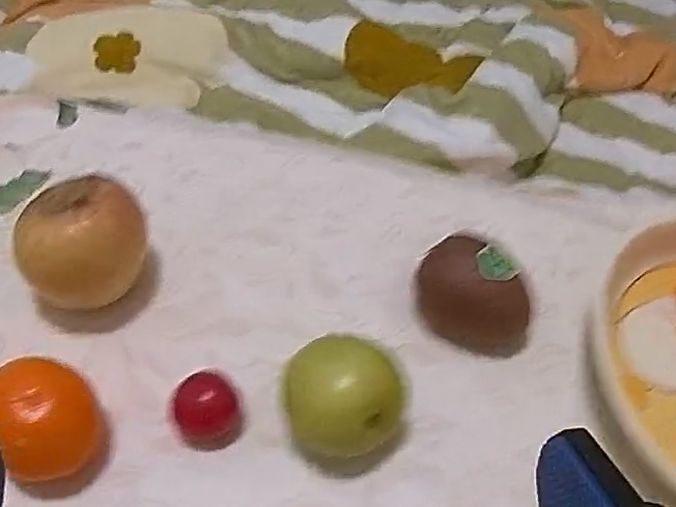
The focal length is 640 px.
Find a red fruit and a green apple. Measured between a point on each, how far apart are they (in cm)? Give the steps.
Red fruit: pixel (203, 401), depth ~ 27.6 cm
Green apple: pixel (342, 383), depth ~ 25.5 cm
Offset in the image plane ~ 6.0 cm
Depth offset = 27.6 - 25.5 = 2.1 cm
Distance = sqrt(offset in the image plane**2 + depth offset**2) = sqrt(6.0**2 + 2.1**2) = 6.4 cm
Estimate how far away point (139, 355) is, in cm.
31.9
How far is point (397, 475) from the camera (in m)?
0.273
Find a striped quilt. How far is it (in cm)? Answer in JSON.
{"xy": [336, 13], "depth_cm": 80.7}
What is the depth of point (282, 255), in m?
0.359
